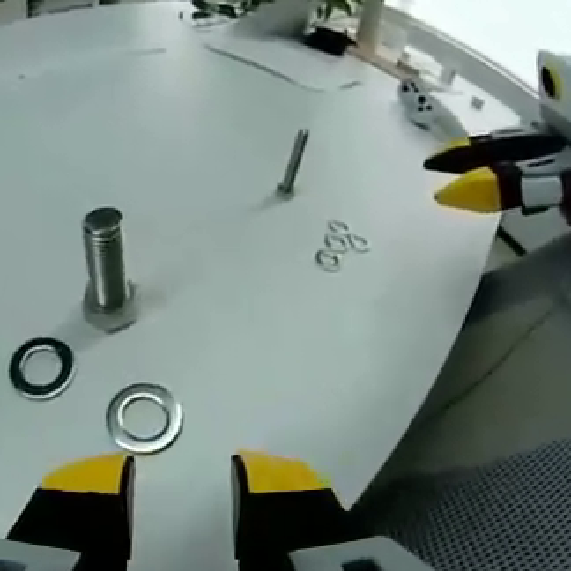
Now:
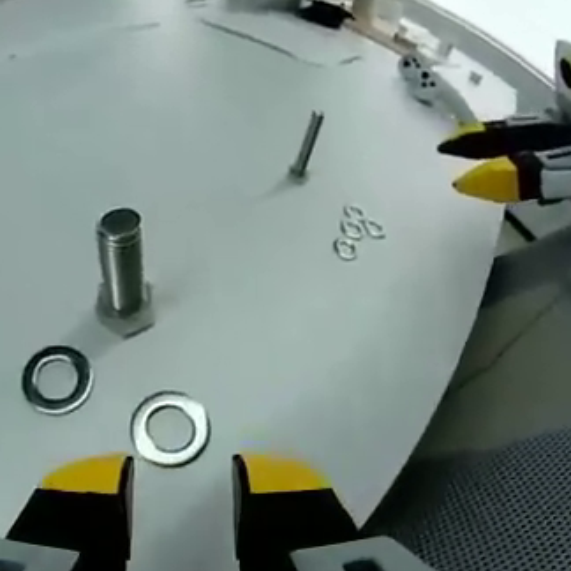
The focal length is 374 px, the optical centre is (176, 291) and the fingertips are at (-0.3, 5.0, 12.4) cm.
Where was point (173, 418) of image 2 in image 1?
[148, 408]
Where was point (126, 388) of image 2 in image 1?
[105, 379]
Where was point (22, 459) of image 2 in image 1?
[5, 440]
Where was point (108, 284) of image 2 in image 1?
[94, 281]
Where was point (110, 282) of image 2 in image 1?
[95, 279]
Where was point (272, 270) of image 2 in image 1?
[254, 278]
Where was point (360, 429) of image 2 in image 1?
[339, 433]
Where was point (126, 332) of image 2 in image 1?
[109, 327]
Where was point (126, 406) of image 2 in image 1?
[104, 395]
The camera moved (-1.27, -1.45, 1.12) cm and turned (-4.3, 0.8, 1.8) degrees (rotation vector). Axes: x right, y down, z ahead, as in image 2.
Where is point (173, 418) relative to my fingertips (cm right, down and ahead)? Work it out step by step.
Same point in image 1: (148, 408)
Lens distortion: small
With the camera's turn undone = (148, 408) rotated by (4.3, -0.8, -1.8) degrees = (147, 379)
Shift in y = 379 − 418 = -39 px
Pixels from centre = 379 − 291 = 88 px
Depth = (focal length × move down − pixels from centre × move ahead) / shift = (374 × (-1.45) − 88 × 1.12) / (-39) = (-542.3 − 98.56) / (-39) = -640.86 / (-39) = 16.4 cm
Right of the camera ≈ -0.1 cm
Down from the camera ≈ 5.8 cm
Offset = (right, down, depth) − fingertips = (-0.1, 5.8, 16.4) − (-0.3, 5.0, 12.4) = (0.2, 0.8, 4.0) cm
Between the fingers? no
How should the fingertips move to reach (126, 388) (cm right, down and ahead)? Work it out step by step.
Same point in image 1: (105, 379)
Lens distortion: small
With the camera's turn undone = (105, 379) rotated by (4.3, -0.8, -1.8) degrees = (103, 352)
Shift in y = 352 − 388 = -36 px
Pixels from centre = 352 − 291 = 61 px
Depth = (focal length × move down − pixels from centre × move ahead) / shift = (374 × (-1.45) − 61 × 1.12) / (-36) = (-542.3 − 68.32) / (-36) = -610.62 / (-36) = 17.0 cm
Right of the camera ≈ -2.4 cm
Down from the camera ≈ 4.5 cm
Offset = (right, down, depth) − fingertips = (-2.4, 4.5, 17.0) − (-0.3, 5.0, 12.4) = (-2.1, -0.5, 4.6) cm
Between the fingers? no
